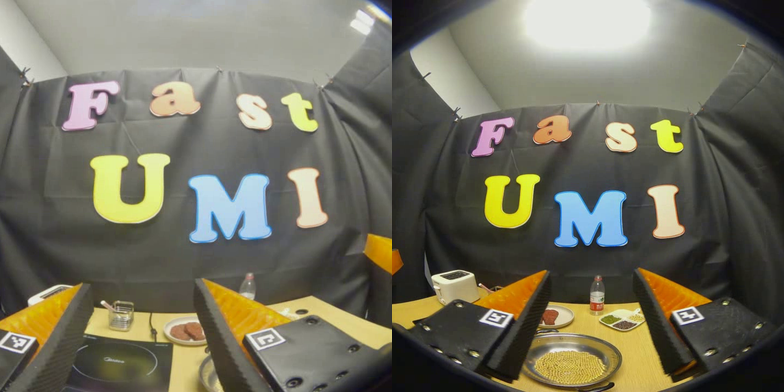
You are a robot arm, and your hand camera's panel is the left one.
depth check: the surface at column 18, row 334 beyond the surface at column 112, row 25? (yes/no)
no

How far is the surface at column 33, row 123 from me, looking through this camera (m)? Roughly is fine. Just the number.
0.89

how far apart the surface at column 230, row 73 and the surface at column 126, row 31
(Unit: m) Roughly is fine. Just the number.
1.62

The surface at column 98, row 227 nearer to the lens than the surface at column 230, row 73? (yes/no)
yes

whether the surface at column 19, row 306 is farther from the viewer than the surface at column 126, row 31
(yes/no)
no

The surface at column 18, row 334 and the surface at column 112, row 25: distance (m)? Roughly is fine. Just the number.
2.77

how far apart the surface at column 98, row 227 and the surface at column 33, row 123
(Unit: m) Roughly is fine. Just the number.
0.78

